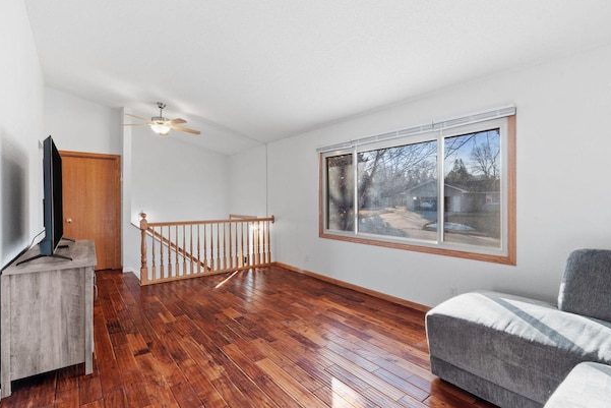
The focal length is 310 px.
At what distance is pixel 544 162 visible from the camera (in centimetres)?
243

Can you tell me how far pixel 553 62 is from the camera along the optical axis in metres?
2.38

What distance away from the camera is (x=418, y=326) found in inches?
113

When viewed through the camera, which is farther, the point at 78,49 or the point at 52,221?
the point at 78,49

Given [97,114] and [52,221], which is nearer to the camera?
[52,221]

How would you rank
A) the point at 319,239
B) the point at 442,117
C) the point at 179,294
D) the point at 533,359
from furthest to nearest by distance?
the point at 319,239 → the point at 179,294 → the point at 442,117 → the point at 533,359

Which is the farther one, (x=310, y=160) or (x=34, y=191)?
(x=310, y=160)

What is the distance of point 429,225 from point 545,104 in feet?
4.83

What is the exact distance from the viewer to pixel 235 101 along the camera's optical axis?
162 inches

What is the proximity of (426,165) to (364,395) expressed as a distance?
93.2 inches

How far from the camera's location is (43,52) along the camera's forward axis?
3684 mm

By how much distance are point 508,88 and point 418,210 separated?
1.42 meters

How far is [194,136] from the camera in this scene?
654 centimetres

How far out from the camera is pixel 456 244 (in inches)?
120

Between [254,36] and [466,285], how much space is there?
2.99m

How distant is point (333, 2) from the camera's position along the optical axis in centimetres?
213

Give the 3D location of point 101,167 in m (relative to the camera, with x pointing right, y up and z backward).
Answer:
(-3.62, 0.65, -5.41)

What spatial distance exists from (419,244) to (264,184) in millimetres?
3438

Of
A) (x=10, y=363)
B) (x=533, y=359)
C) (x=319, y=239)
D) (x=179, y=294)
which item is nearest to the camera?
(x=533, y=359)

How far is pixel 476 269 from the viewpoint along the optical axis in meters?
2.85

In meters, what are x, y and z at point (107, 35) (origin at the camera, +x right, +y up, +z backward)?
(-1.97, 1.68, -3.03)

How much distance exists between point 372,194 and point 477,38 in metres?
2.10

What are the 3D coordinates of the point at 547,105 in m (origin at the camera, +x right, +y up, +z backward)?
(1.91, 0.78, -2.41)
